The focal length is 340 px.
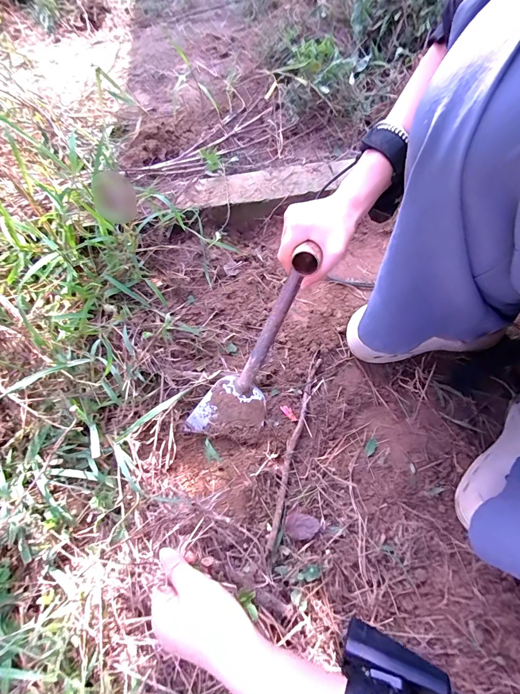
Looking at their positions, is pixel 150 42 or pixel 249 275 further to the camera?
pixel 150 42

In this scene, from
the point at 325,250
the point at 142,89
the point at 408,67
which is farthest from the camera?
the point at 142,89

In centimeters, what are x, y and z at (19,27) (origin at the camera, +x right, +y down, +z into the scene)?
(-84.5, -112.2, 117.8)

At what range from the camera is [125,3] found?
1.286 metres

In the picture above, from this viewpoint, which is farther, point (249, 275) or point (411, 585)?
point (249, 275)

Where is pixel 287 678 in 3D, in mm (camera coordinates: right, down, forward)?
(18, 218, 221)

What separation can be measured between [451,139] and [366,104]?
0.722 metres

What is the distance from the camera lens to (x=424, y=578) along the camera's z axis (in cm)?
39.5

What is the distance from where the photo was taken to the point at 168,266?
60.3 cm

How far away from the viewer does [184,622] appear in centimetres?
26.1

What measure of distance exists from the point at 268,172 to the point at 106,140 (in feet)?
1.424

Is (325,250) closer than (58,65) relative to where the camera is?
Yes

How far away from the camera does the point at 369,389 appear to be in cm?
50.9

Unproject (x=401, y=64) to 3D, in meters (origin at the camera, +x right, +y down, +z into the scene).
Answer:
(0.313, -0.625, 0.742)

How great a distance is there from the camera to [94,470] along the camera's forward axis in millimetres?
400

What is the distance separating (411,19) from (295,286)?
776mm

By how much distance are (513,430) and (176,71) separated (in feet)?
4.061

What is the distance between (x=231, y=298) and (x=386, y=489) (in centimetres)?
37.1

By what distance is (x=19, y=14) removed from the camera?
1197mm

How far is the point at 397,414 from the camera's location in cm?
49.5

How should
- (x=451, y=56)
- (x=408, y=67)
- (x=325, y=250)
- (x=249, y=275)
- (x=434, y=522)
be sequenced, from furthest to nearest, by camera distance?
1. (x=408, y=67)
2. (x=249, y=275)
3. (x=434, y=522)
4. (x=325, y=250)
5. (x=451, y=56)

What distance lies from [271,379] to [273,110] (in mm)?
690

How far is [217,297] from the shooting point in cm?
57.9
